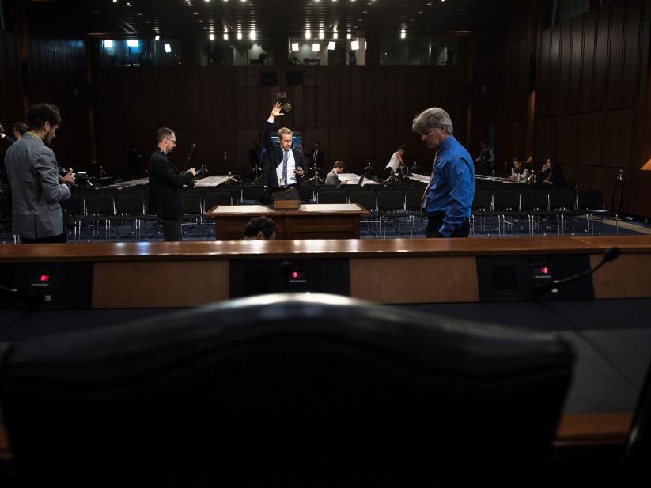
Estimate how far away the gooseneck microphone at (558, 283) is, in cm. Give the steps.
Opposite edges: (536, 294), (621, 251)
Real span across the view ~ 31.7 cm
Apparent span = sqrt((621 - 536)**2 + (294 - 251)**2) = 95 px
Focal length ~ 550 px
Distance = focal length * real span / apparent span = 550 * 31.7 / 95 = 183.5 cm
